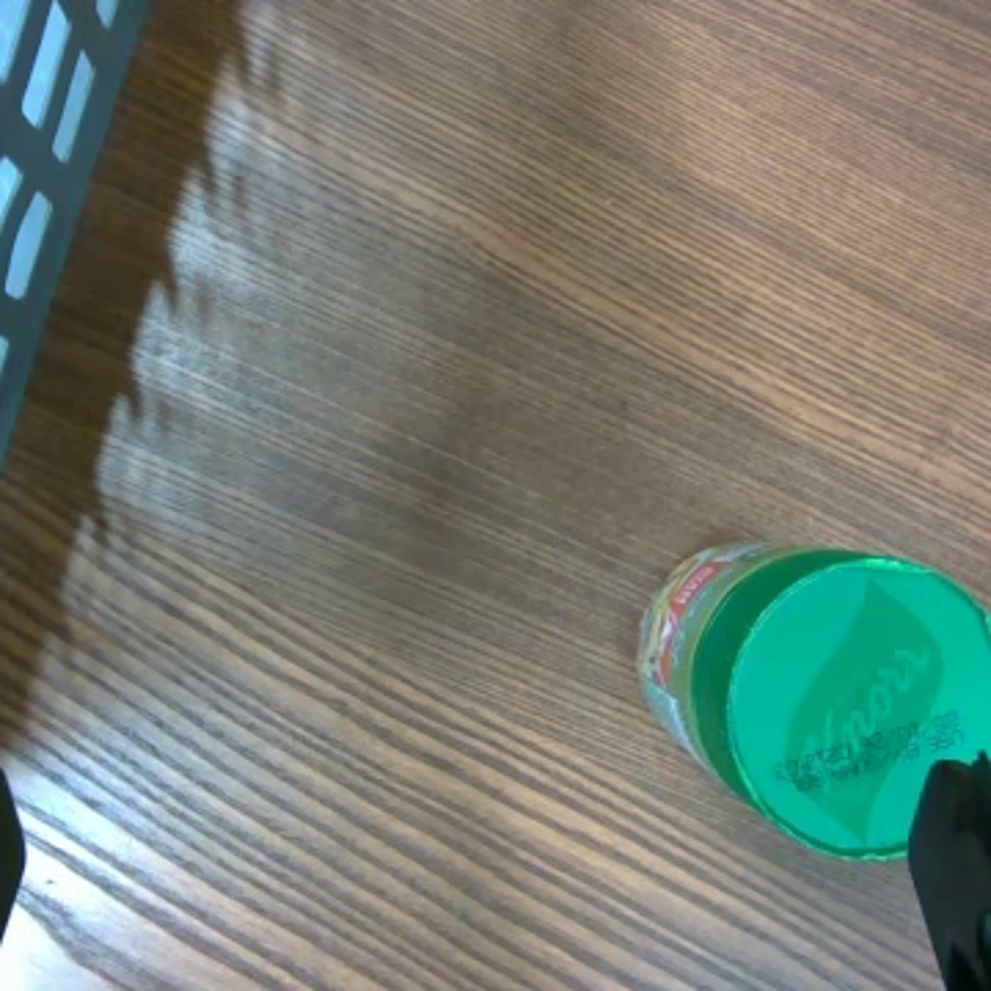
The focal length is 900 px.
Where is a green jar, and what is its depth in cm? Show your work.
Pixel: (827, 664)
Edge pixels: (743, 794), (922, 567)
Span in pixels = sqrt((922 - 743)^2 + (794 - 567)^2) = 289 px
Real span: about 6.2 cm
Depth = focal length * real span / span in pixels = 900 * 6.2 / 289 = 19.3 cm
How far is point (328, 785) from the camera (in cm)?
27.1
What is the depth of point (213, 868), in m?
0.269
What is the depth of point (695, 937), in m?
0.274
